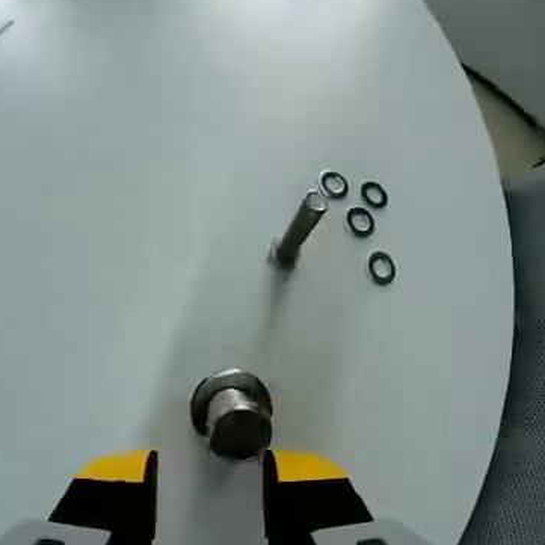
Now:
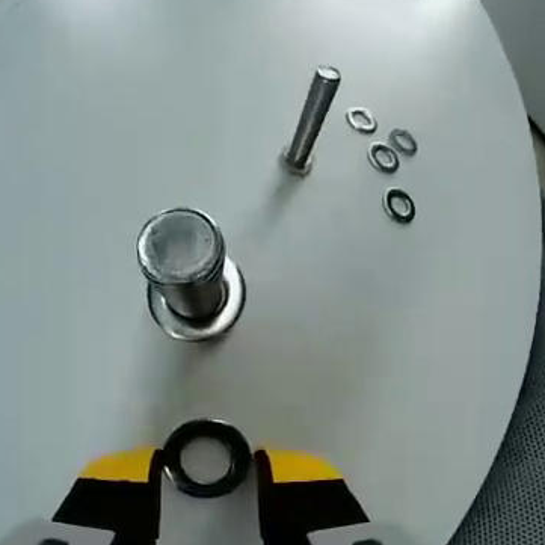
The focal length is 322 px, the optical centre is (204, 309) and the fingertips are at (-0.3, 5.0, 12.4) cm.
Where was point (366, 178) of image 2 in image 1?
[346, 247]
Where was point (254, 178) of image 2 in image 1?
[247, 287]
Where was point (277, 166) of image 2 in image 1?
[266, 266]
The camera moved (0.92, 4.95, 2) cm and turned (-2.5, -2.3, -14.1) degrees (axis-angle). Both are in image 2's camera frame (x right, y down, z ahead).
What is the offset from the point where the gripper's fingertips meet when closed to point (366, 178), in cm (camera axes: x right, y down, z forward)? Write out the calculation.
In image 1: (346, 247)
Lens distortion: too large to triangulate
Depth ≈ 14.1 cm
Right of the camera ≈ 8.4 cm
Down from the camera ≈ -6.8 cm
From the fingertips = (right, down, depth) - fingertips = (8.4, -6.8, 14.1) - (-0.3, 5.0, 12.4) = (8.7, -11.8, 1.7) cm
Between the fingers? no
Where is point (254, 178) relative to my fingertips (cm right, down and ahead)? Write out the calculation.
In image 1: (247, 287)
Lens distortion: too large to triangulate
Depth ≈ 14.2 cm
Right of the camera ≈ 2.4 cm
Down from the camera ≈ -6.2 cm
From the fingertips = (right, down, depth) - fingertips = (2.4, -6.2, 14.2) - (-0.3, 5.0, 12.4) = (2.7, -11.2, 1.8) cm
Between the fingers? no
